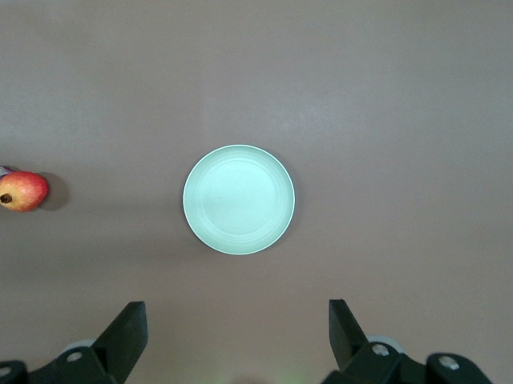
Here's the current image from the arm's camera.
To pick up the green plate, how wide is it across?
229 millimetres.

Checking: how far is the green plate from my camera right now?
644 millimetres.

